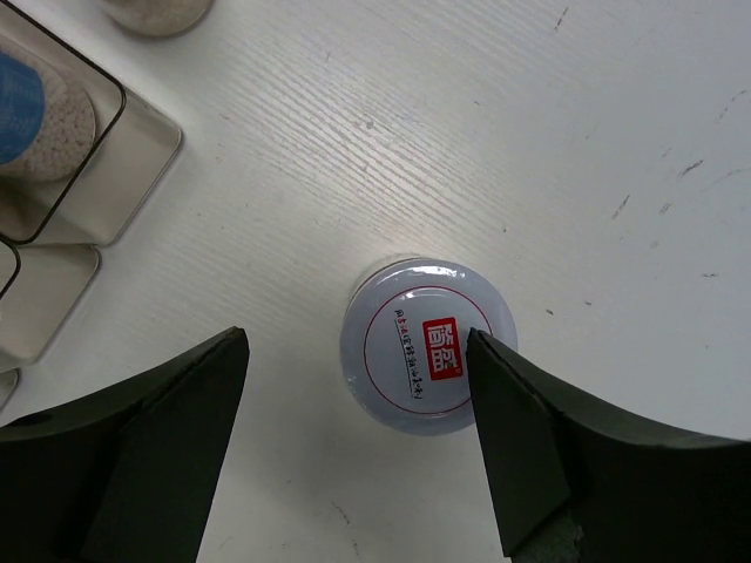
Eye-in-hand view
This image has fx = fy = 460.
Query: is the white-red lid left of the jaws
Write 1 for yes and 0 for no.
Result: 0
Query: Estimate the distance between the camera and the white-red lid. Report lengths in millimetres. Roughly is fine. Reply in plain English.
Result: 153 millimetres.
